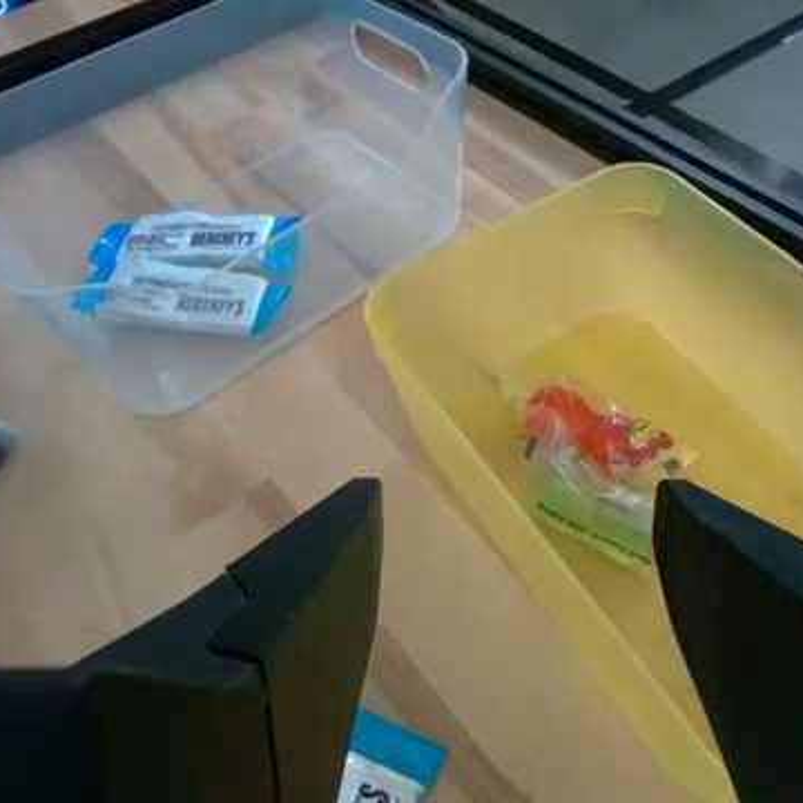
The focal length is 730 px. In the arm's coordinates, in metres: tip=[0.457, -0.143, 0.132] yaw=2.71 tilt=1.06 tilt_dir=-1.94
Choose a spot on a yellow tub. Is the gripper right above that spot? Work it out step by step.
Yellow tub: pixel (623, 293)
Going straight down, the gripper lands at: (555, 753)
Gap right in the picture ~ 0.040 m
Gap up in the picture ~ 0.171 m
Picture right, in the arm's axes = (cos(yaw), sin(yaw)) = (cos(2.71), sin(2.71)) = (-0.908, 0.418)
Picture up, in the arm's axes = (-sin(yaw), cos(yaw)) = (-0.418, -0.908)
Move = gap right * picture right + gap up * picture up = 0.040 * (-0.908, 0.418) + 0.171 * (-0.418, -0.908) = (-0.108, -0.139) m
New position = tip + move = (0.457, -0.143) + (-0.108, -0.139) = (0.349, -0.282) m
Length of the move = sqrt((-0.108)**2 + (-0.139)**2) = 0.176 m
Lined up (within 0.02 m)? 0.176 >= 0.02, so no
